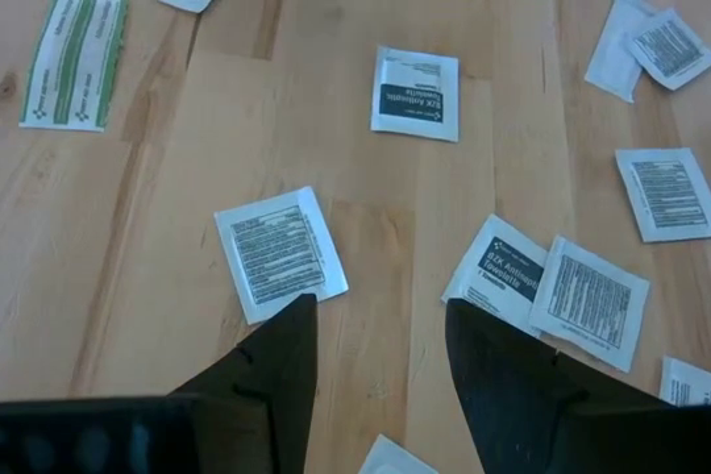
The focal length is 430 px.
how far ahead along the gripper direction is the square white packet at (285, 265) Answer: 8.9 cm or so.
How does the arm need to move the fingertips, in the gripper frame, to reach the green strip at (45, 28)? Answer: That's 17.5 cm to the left, 8.5 cm up and 15.6 cm forward.
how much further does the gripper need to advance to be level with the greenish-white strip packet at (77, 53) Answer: The greenish-white strip packet at (77, 53) is 14.8 cm ahead.
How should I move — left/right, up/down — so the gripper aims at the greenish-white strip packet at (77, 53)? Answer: Roughly 15.6 cm to the left and 7.2 cm up.
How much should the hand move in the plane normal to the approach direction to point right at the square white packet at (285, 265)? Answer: The alignment correction needed for the square white packet at (285, 265) in the tool frame is 4.0 cm to the left and 2.4 cm down.
